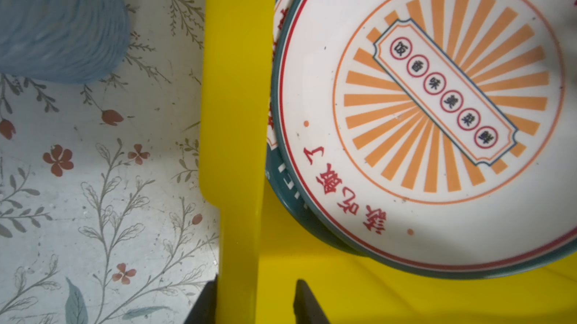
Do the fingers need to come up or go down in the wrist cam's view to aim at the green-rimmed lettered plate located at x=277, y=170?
up
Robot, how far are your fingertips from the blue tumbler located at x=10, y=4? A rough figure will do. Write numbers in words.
eleven centimetres
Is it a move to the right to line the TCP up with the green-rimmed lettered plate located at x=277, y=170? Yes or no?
yes
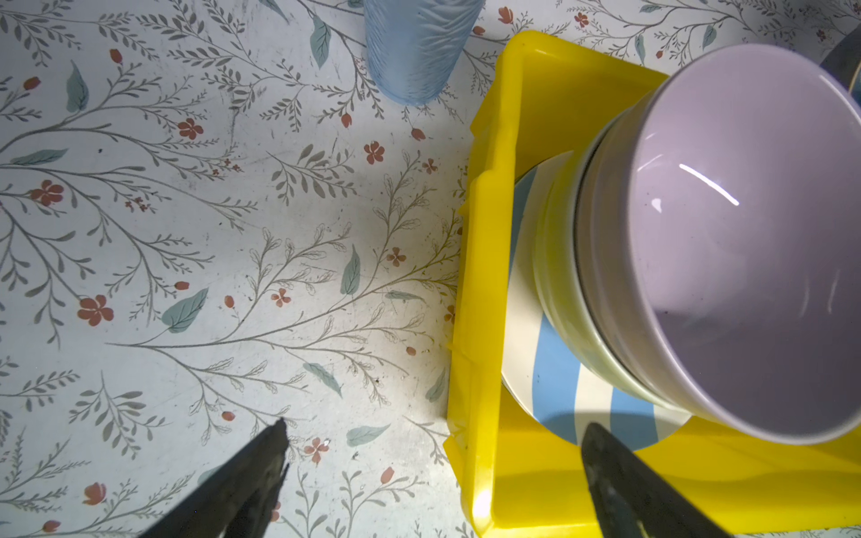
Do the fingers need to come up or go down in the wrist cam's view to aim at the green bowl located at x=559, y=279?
up
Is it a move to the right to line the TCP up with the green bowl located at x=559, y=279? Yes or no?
yes
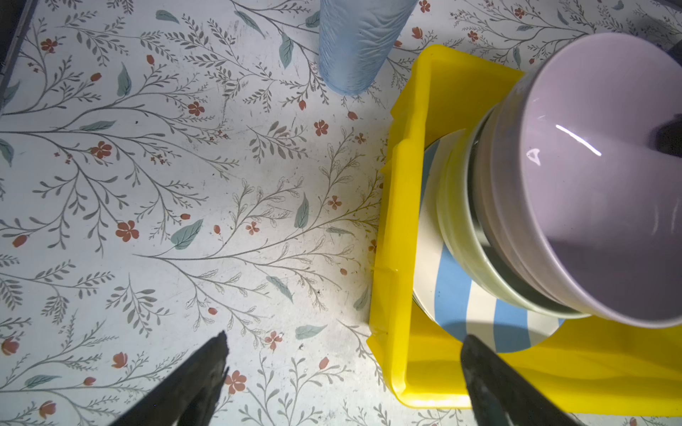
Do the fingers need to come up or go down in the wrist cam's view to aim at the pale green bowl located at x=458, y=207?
up
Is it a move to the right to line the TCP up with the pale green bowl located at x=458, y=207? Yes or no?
yes
